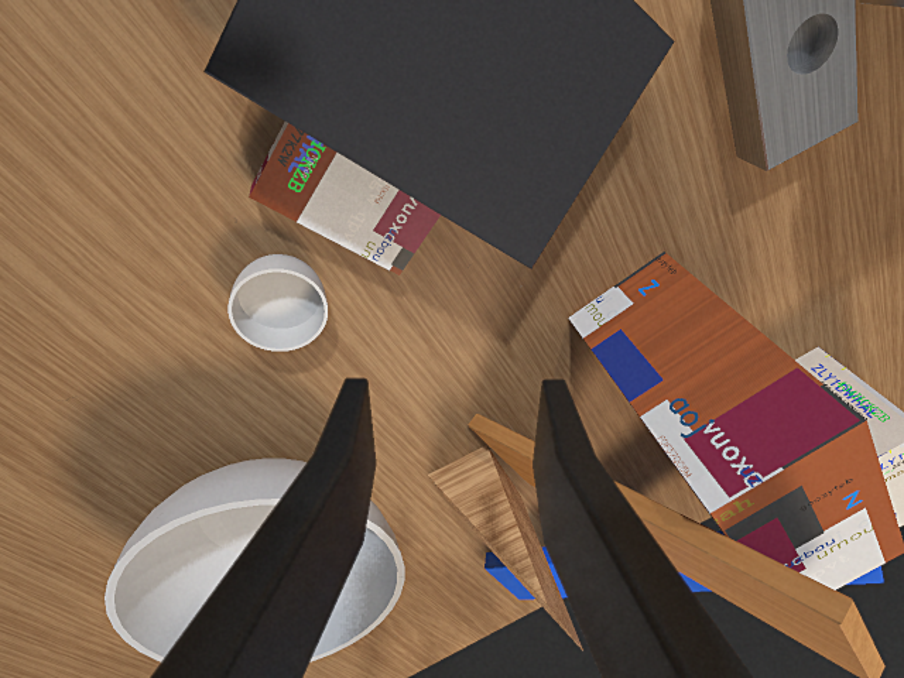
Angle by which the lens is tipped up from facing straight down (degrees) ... 36 deg
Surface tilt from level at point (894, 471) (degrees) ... 0 deg
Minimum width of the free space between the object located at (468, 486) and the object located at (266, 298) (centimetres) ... 10 cm
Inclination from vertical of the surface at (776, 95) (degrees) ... 90 deg
